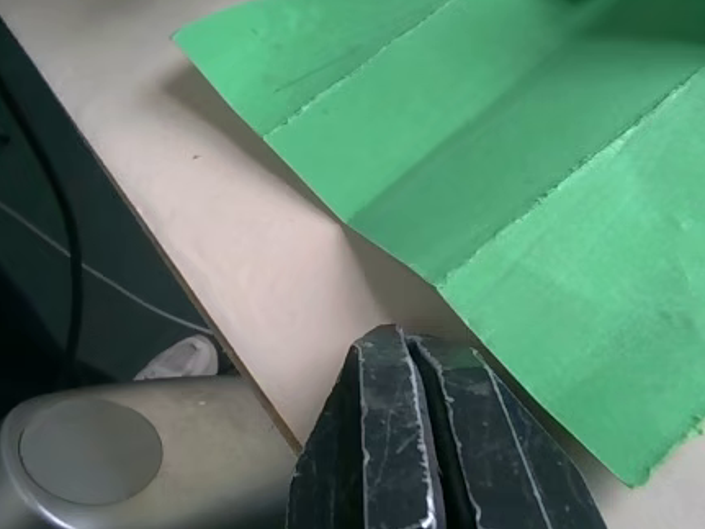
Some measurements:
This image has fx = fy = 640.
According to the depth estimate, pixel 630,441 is 8.1 cm from the camera.
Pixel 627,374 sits 8.5 cm from the camera.
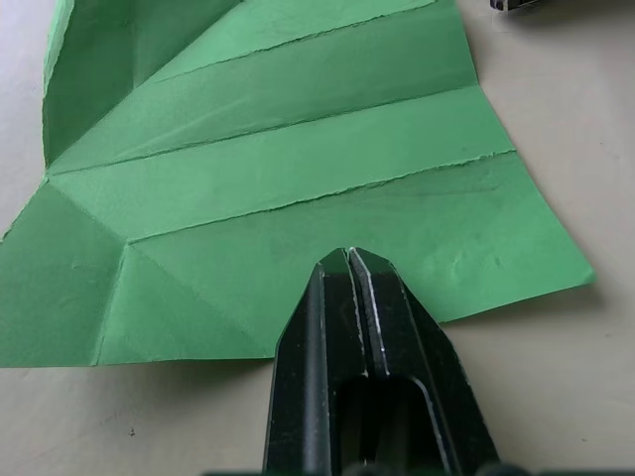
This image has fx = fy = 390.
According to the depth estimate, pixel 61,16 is 13.2 cm from the camera.
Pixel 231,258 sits 10.5 cm from the camera.
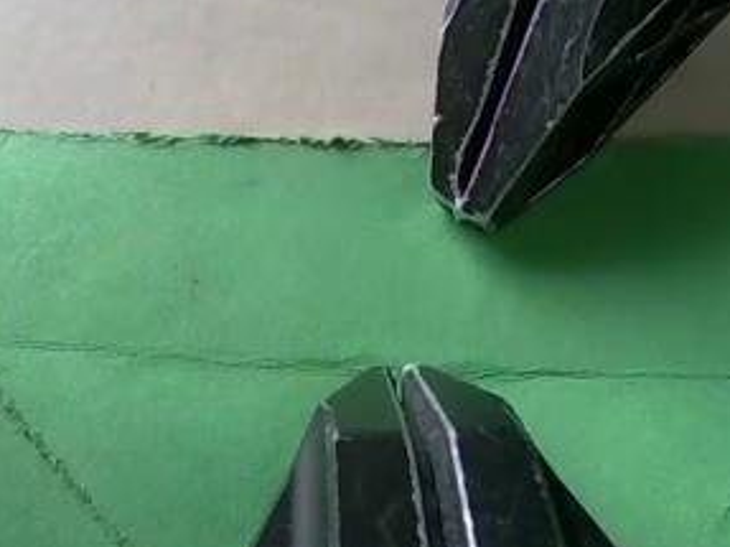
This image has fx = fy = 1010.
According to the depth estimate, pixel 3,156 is 11.5 cm from the camera.
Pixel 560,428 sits 10.1 cm from the camera.
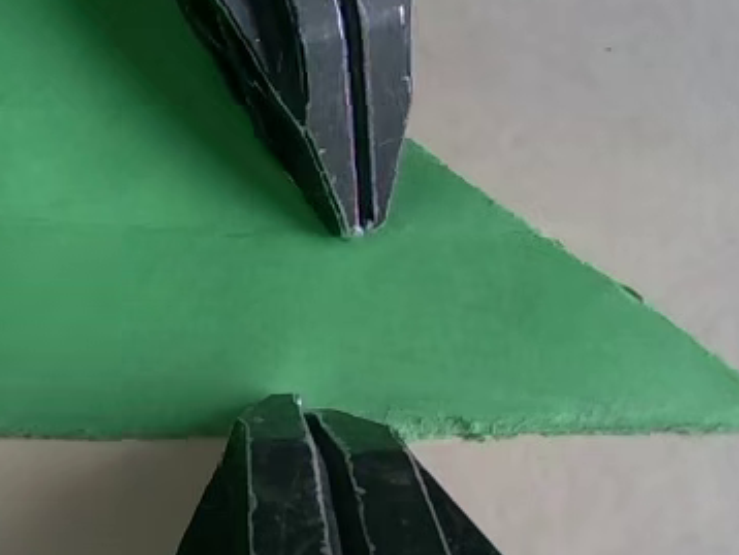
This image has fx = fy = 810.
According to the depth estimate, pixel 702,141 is 14.7 cm from the camera.
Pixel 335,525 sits 7.0 cm from the camera.
